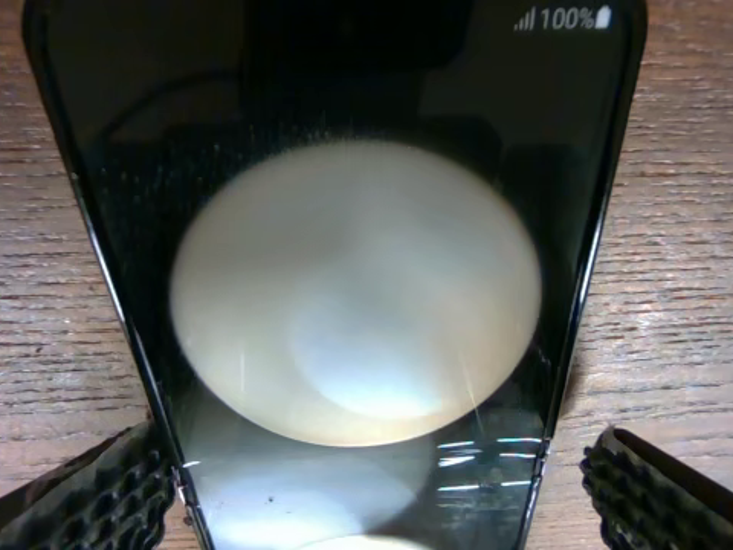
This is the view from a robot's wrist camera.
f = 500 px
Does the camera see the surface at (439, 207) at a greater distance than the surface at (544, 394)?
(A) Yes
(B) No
B
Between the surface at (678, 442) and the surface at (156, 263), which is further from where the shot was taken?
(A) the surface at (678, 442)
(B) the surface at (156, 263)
A
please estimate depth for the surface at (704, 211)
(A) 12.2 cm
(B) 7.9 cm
B
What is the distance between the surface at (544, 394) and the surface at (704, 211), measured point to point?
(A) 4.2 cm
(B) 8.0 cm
A
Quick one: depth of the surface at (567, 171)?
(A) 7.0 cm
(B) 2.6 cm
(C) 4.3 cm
A
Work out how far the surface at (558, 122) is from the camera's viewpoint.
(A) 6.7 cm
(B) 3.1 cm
A
